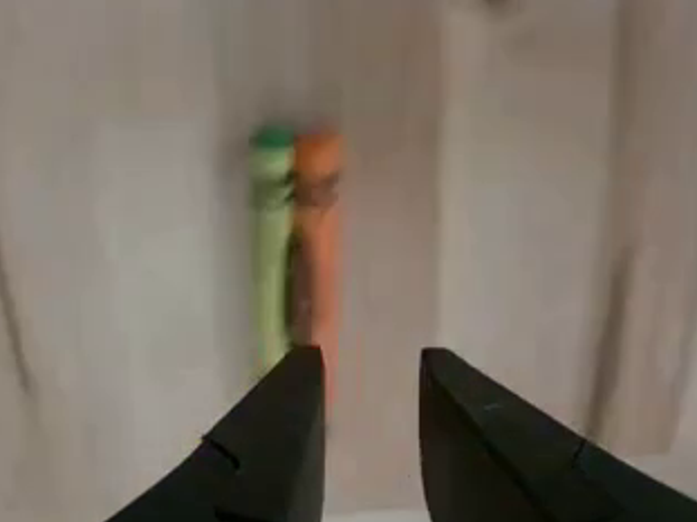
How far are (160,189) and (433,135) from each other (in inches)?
2.20

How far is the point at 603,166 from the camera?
0.149 metres

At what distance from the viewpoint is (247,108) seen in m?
0.140

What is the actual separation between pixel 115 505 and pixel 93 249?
0.071 meters

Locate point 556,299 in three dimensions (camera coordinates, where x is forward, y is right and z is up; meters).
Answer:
(0.161, 0.045, -0.008)

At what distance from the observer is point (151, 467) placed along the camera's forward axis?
176 millimetres

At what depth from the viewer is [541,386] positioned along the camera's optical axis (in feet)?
0.560

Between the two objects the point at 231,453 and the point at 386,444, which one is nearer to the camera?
the point at 231,453

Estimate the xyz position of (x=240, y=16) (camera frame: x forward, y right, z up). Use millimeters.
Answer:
(133, -20, 45)

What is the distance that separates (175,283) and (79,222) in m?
0.024

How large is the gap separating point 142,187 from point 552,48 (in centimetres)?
8.4

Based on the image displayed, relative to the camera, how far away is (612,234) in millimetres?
155

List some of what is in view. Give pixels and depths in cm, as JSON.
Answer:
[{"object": "green crayon", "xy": [270, 247], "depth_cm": 14.5}, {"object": "orange crayon", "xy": [317, 247], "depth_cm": 14.6}]

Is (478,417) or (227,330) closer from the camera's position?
(478,417)

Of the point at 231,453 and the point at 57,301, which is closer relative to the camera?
the point at 231,453

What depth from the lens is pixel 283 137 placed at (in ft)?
0.460

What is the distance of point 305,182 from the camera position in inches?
5.52

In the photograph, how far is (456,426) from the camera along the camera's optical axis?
87mm
